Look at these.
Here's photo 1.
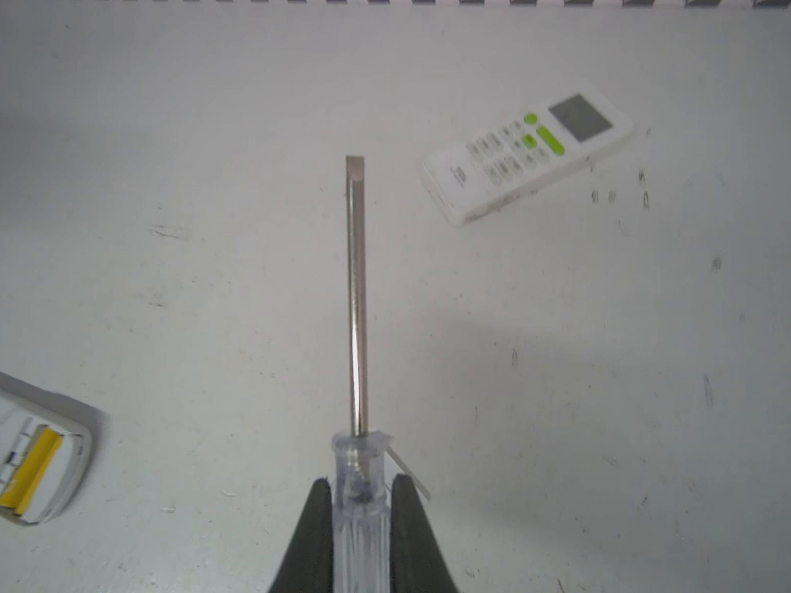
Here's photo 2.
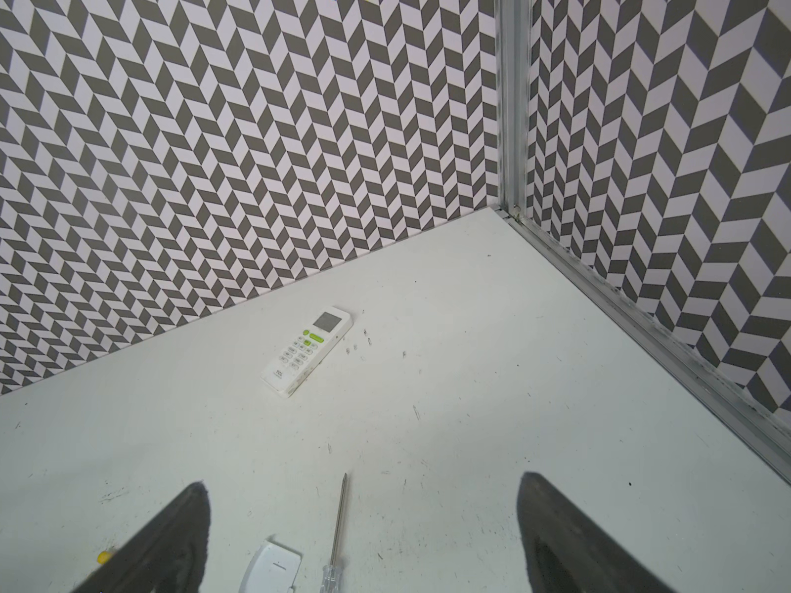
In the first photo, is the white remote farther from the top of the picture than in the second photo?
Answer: no
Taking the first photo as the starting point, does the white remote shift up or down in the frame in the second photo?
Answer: down
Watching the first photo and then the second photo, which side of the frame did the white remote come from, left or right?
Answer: right
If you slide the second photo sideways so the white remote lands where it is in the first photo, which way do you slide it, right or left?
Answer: right
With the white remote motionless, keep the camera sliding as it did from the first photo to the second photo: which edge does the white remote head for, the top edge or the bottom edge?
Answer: the bottom edge
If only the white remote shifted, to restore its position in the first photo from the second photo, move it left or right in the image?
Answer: right
